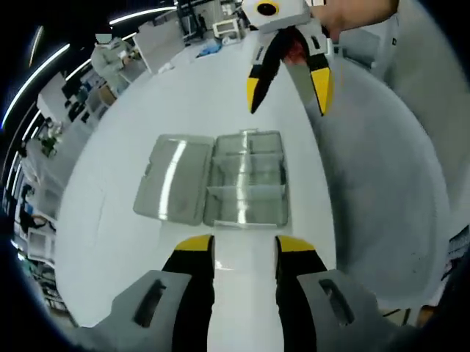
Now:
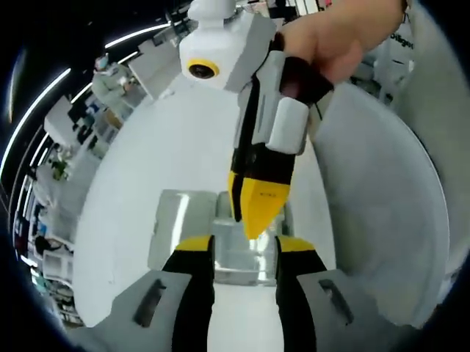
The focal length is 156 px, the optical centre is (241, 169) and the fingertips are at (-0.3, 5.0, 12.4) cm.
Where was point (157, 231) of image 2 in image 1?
[149, 172]
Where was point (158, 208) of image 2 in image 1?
[152, 151]
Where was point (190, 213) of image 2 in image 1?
[186, 156]
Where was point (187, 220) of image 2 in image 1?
[182, 162]
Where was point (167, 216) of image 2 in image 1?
[161, 159]
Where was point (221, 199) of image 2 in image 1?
[219, 143]
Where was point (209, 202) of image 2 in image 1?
[206, 146]
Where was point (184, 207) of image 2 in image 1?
[180, 151]
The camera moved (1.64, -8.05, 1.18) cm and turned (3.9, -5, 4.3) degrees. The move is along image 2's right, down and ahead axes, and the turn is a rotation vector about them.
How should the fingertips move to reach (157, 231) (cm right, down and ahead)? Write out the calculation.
Same point in image 1: (149, 172)
Lens distortion: too large to triangulate
Depth by eye ≈ 24.4 cm
Right of the camera ≈ -15.6 cm
Down from the camera ≈ 11.5 cm
Offset = (right, down, depth) − fingertips = (-15.6, 11.5, 24.4) − (-0.3, 5.0, 12.4) = (-15.3, 6.5, 12.0) cm
Between the fingers? no
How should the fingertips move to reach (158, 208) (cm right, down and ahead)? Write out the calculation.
Same point in image 1: (152, 151)
Lens distortion: too large to triangulate
Depth by eye ≈ 26.7 cm
Right of the camera ≈ -16.2 cm
Down from the camera ≈ 7.6 cm
Offset = (right, down, depth) − fingertips = (-16.2, 7.6, 26.7) − (-0.3, 5.0, 12.4) = (-15.9, 2.6, 14.3) cm
Between the fingers? no
